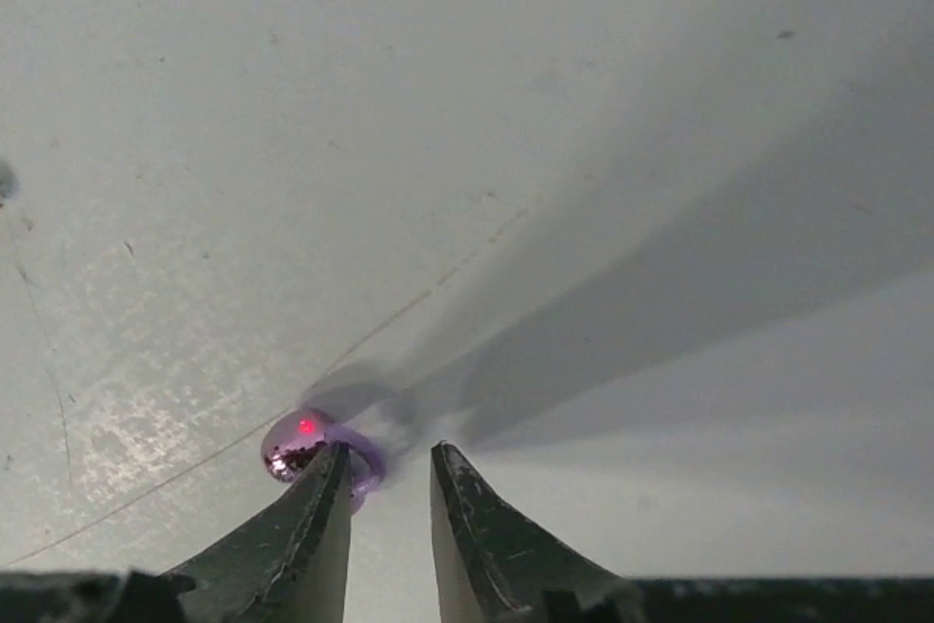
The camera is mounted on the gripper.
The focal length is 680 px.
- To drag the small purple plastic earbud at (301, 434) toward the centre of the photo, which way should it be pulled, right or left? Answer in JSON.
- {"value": "right"}
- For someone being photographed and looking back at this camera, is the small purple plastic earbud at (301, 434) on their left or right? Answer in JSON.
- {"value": "right"}
